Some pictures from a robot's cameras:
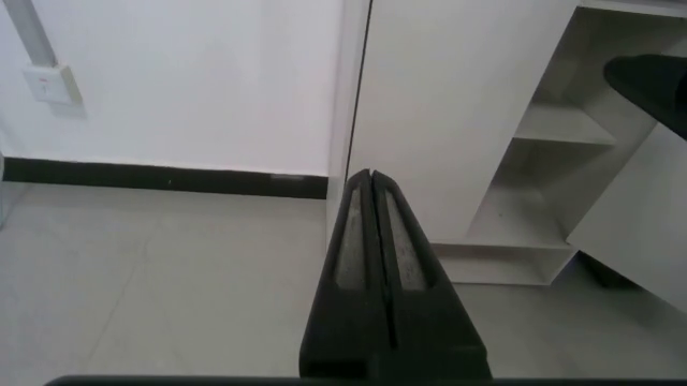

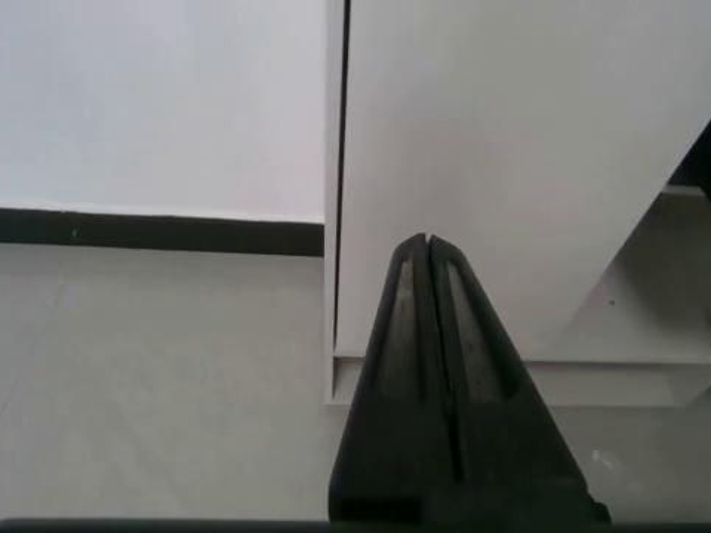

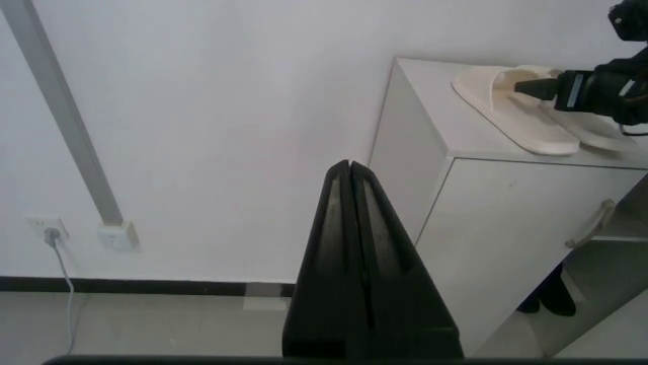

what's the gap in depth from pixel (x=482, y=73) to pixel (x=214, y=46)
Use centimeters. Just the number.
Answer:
10.1
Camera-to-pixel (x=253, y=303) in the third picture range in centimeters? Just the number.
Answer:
102.7
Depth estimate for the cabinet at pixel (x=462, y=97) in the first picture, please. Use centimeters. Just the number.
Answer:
51.2
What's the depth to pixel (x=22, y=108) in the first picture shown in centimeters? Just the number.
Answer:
76.4
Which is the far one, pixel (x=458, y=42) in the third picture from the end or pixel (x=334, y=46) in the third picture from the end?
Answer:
pixel (x=334, y=46) in the third picture from the end
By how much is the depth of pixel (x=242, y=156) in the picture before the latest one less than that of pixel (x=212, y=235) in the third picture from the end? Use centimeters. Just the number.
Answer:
14.6
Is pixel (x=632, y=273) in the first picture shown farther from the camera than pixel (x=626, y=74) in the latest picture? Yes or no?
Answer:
yes
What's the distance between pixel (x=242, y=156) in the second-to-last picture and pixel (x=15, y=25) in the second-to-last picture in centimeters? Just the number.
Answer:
27.8
